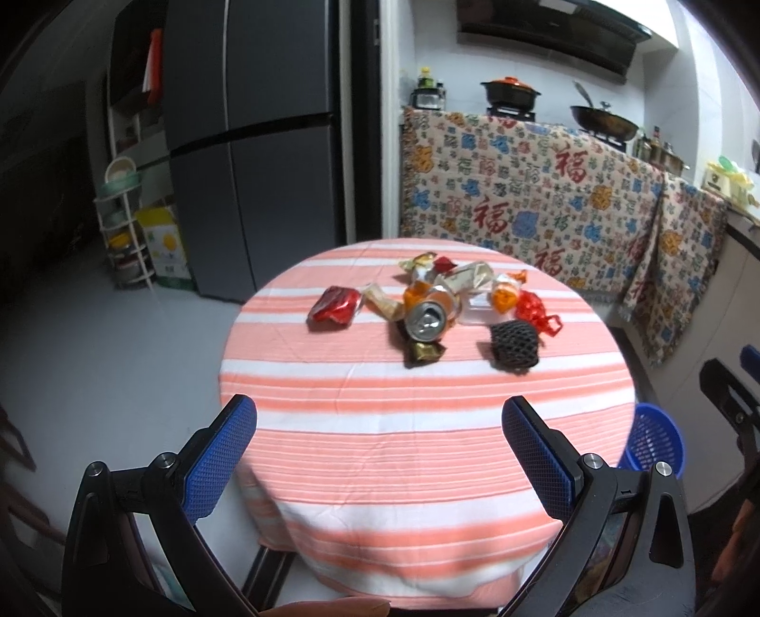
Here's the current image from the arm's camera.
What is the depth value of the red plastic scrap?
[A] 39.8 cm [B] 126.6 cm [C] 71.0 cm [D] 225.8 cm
A
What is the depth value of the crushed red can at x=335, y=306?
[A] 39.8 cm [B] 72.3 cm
A
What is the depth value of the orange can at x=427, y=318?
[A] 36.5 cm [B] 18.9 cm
A
